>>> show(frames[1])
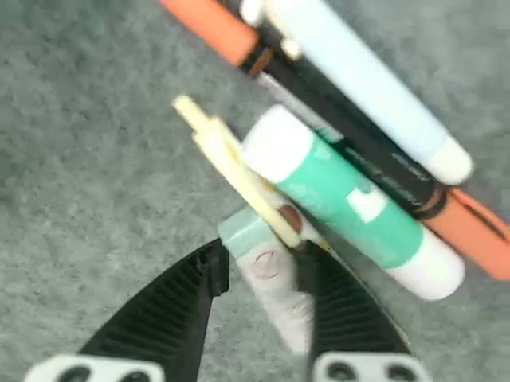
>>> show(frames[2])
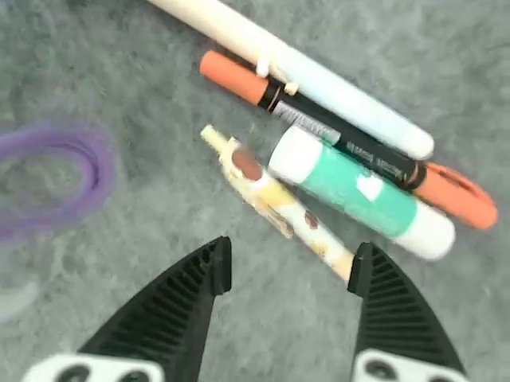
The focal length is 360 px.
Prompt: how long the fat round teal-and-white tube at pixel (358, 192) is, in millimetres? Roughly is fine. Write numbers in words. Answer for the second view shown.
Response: eighty-five millimetres

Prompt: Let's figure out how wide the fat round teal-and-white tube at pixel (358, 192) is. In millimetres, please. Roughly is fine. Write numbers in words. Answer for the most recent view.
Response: twenty millimetres

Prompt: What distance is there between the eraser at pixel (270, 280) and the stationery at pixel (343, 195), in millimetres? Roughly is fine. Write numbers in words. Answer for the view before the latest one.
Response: forty millimetres

